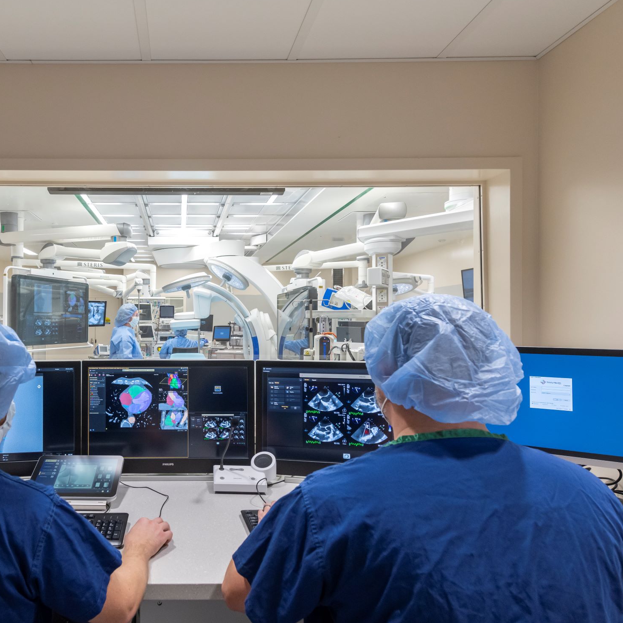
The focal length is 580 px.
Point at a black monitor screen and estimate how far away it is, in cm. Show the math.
Position in the image: (170, 413)
Opposite edges: (87, 413), (251, 413)
Size in pixels = 251 - 87 = 164 px
Actual size ~ 55.9 cm
Depth = focal length * actual size / size in pixels = 580 * 55.9 / 164 = 197.7 cm
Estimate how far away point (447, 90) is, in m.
2.210
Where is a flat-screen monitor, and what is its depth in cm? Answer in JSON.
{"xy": [596, 407], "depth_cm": 166.0}
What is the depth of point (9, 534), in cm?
102.4
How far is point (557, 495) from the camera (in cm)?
96.4
